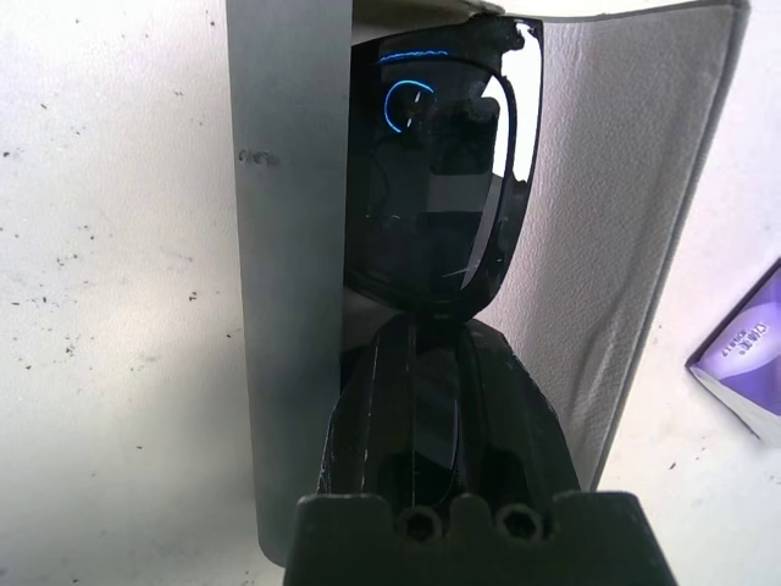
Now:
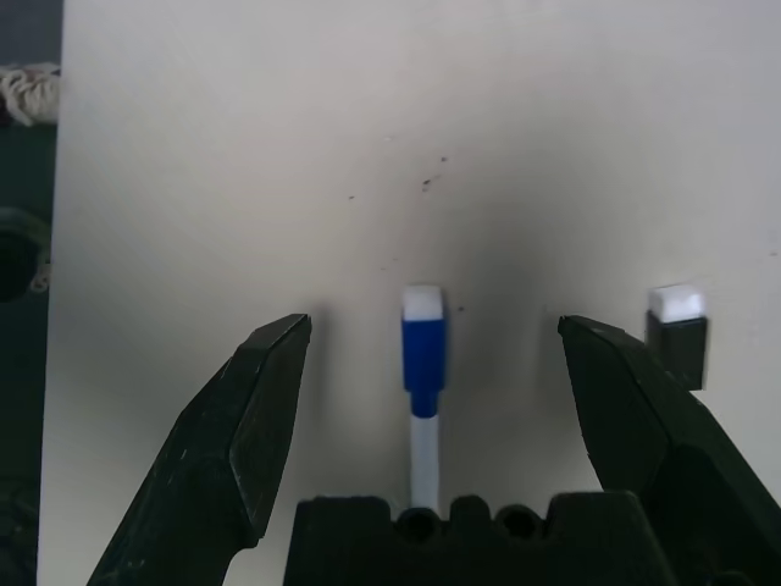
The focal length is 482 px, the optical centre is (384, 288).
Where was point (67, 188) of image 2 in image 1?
out of view
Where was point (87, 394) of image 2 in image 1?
out of view
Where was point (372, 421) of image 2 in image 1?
out of view
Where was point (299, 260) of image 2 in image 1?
out of view
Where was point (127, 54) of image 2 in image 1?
out of view
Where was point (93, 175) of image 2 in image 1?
out of view
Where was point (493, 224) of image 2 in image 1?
out of view
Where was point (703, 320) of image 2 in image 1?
out of view
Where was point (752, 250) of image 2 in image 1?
out of view
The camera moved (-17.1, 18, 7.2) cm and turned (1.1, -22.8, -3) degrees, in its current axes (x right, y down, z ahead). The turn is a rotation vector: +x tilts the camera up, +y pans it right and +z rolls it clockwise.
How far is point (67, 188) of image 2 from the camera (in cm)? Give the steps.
In image 1: out of view, so can't triangulate
Depth: about 12.7 cm
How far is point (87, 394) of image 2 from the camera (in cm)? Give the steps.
In image 1: out of view, so can't triangulate
Depth: about 15.3 cm
